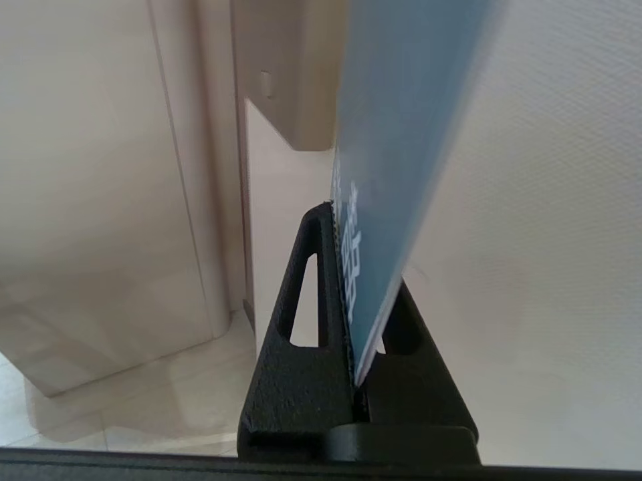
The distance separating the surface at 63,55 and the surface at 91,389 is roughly 76.7 cm.
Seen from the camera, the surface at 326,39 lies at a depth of 18.6 cm.
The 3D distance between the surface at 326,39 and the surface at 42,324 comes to 82.5 cm.
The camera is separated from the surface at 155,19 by 53.0 cm.
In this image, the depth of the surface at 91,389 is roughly 96.5 cm.
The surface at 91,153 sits 60.2 cm from the camera.
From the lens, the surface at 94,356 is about 91.0 cm away.
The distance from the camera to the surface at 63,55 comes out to 50.3 cm.
